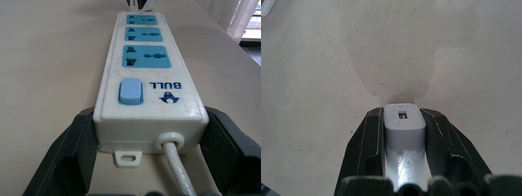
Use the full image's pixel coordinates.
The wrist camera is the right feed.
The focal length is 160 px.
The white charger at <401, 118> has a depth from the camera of 9.0 cm.
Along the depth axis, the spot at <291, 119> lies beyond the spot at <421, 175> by 3.4 cm.
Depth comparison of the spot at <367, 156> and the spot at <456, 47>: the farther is the spot at <456, 47>.
